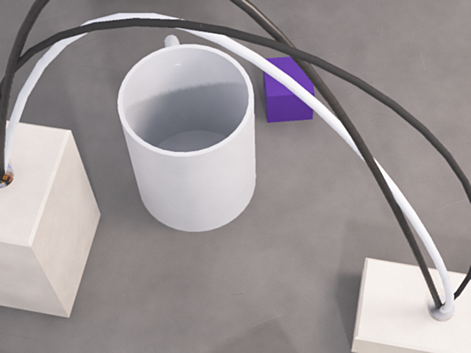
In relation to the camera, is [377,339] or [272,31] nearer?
[272,31]

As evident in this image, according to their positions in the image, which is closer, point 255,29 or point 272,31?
point 272,31

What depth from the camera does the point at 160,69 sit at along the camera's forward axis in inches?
24.71

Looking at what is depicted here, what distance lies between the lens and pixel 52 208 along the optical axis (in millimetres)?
560

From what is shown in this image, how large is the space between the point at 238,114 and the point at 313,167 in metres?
0.078

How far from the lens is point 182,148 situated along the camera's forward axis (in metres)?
0.698

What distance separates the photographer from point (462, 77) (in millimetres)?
728

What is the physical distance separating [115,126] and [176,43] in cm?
11.0

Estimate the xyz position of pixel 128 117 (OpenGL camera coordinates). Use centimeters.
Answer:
(-7.5, 4.1, -61.9)

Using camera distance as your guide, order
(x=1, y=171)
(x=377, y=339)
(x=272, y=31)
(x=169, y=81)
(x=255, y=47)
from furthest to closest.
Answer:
(x=255, y=47) > (x=169, y=81) > (x=377, y=339) > (x=1, y=171) > (x=272, y=31)

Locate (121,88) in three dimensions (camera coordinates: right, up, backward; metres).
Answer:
(-0.077, 0.059, -0.599)

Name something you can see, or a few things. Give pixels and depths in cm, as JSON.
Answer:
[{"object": "mug", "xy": [188, 119], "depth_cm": 69.2}]

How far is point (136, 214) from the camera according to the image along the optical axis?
26.58 inches

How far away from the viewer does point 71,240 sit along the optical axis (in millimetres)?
611

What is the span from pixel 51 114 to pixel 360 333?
30.9 cm

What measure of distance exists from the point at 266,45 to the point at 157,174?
0.248 m

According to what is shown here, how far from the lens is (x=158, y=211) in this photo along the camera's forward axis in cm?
65.6

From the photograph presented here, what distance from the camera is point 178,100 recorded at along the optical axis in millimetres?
667
